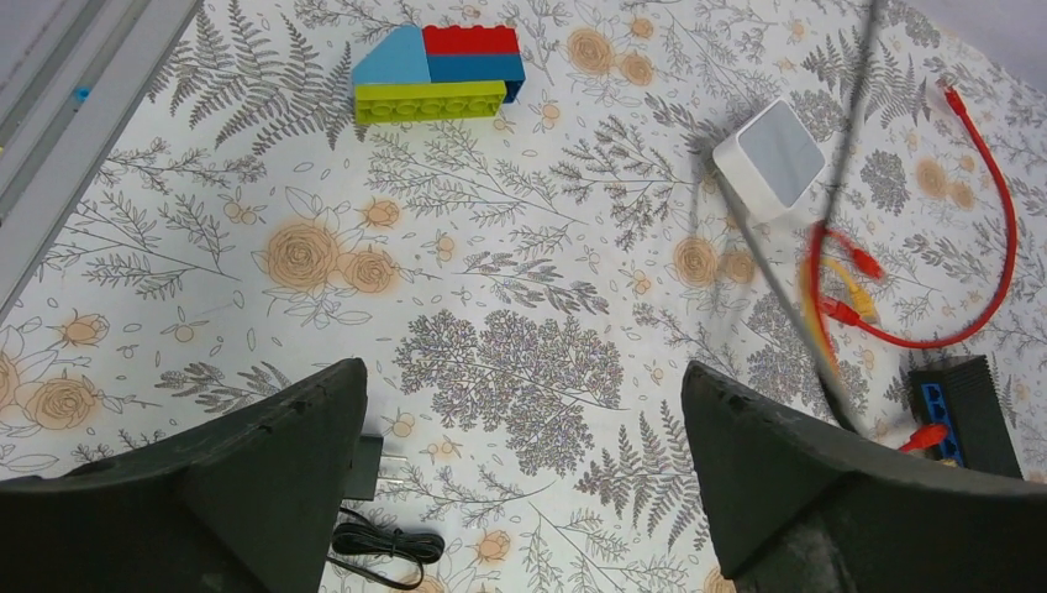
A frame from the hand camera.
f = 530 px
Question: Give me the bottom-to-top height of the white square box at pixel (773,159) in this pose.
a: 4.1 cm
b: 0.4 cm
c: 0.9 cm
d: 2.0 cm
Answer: a

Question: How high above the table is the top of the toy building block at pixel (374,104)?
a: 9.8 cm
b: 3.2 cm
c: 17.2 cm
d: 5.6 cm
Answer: b

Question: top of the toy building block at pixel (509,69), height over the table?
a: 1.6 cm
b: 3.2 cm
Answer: b

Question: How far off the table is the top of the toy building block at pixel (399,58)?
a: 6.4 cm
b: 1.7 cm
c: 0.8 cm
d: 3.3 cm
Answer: d

